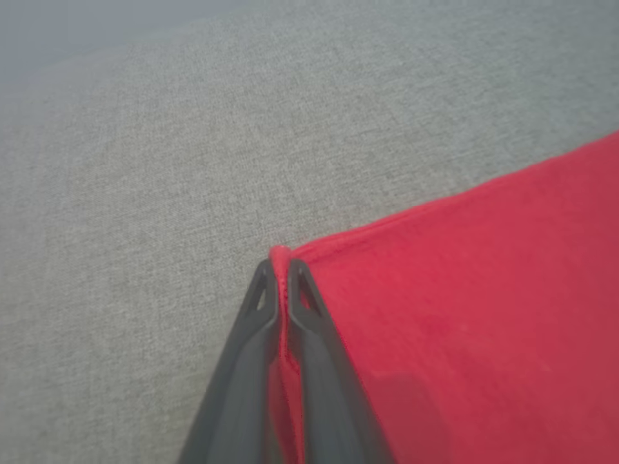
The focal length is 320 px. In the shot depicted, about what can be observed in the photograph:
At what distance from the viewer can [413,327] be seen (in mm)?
94

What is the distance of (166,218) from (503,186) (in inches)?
4.97

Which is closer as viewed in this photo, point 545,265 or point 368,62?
point 545,265

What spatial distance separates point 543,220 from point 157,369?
0.435ft

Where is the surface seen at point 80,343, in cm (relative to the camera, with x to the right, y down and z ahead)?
(-7.8, 3.8, 10.4)

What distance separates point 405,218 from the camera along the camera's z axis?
11.1 cm

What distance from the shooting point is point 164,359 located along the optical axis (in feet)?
0.326

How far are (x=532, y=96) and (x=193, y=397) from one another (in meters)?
0.177

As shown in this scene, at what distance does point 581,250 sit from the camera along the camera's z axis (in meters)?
0.100

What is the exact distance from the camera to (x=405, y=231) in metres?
0.109

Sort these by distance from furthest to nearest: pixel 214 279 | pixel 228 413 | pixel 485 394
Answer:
pixel 214 279, pixel 485 394, pixel 228 413

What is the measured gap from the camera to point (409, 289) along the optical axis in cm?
10.0

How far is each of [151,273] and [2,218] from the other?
0.302ft

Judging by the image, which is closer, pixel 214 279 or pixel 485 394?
pixel 485 394

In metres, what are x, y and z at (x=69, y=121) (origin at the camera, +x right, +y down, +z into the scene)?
(-0.139, -0.064, 0.173)

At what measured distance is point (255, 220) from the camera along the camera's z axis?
121 millimetres

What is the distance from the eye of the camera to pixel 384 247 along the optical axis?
107mm

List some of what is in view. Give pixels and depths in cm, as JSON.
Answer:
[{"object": "garment", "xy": [489, 290], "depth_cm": 9.7}]
